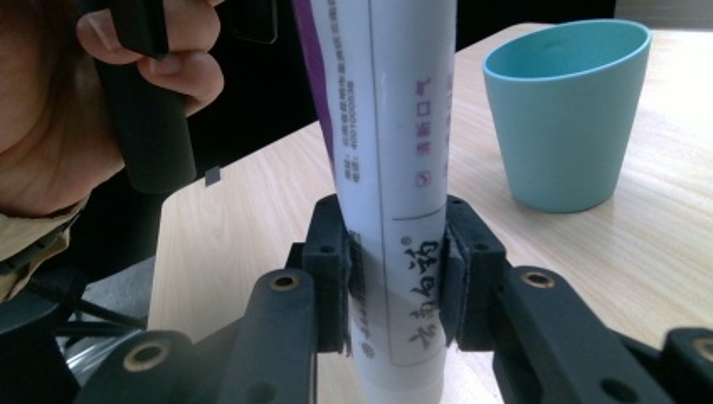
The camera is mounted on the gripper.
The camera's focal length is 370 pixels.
**Question:** Estimate how far from the lens the teal cup @ (x=549, y=88) is. I need it in centimeters.
**Answer:** 19.2

**Question:** Work out how long the teal cup @ (x=549, y=88) is. I need it in centimeters.
**Answer:** 12.5

**Question:** Range to the toothpaste tube @ (x=377, y=44) (centimeters)?
**Answer:** 6.2

